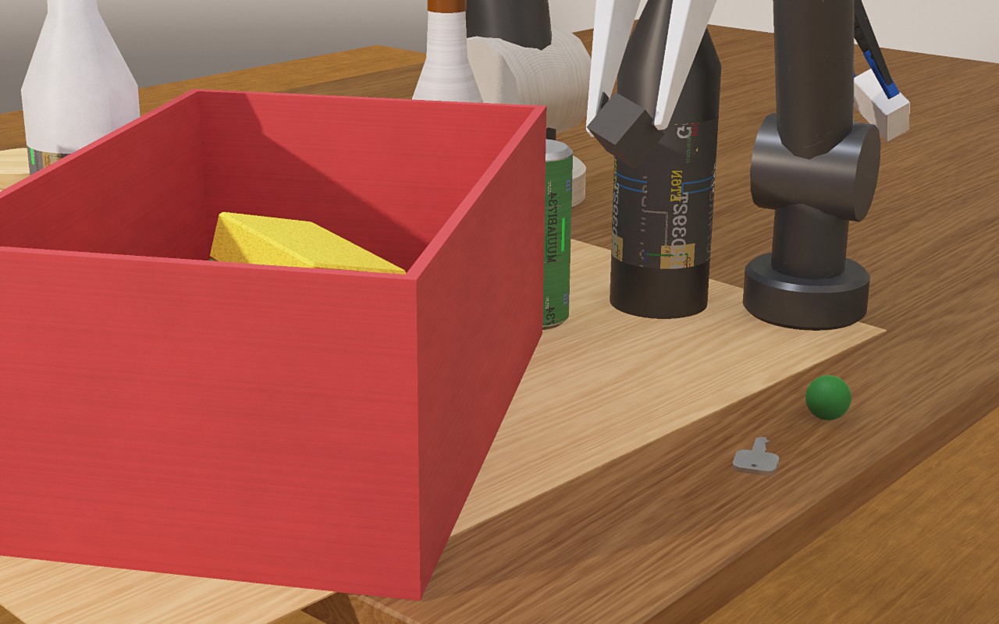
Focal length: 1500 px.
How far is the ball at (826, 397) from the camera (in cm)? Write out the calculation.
True size ≈ 2.8 cm
Endpoints: (805, 397), (851, 397)
Size in the image = 851 - 805 = 46 px
Depth = focal length · true size / size in the image = 1500 · 2.8 / 46 = 91.3 cm
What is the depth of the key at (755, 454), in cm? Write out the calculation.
True size ≈ 2.6 cm
Endpoints: (736, 452), (778, 458)
Size in the image = √((778 - 736)² + (458 - 452)²) = 42 px
Depth = focal length · true size / size in the image = 1500 · 2.6 / 42 = 92.9 cm
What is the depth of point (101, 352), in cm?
73.5
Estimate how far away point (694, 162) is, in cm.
109.3
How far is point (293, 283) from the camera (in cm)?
70.3
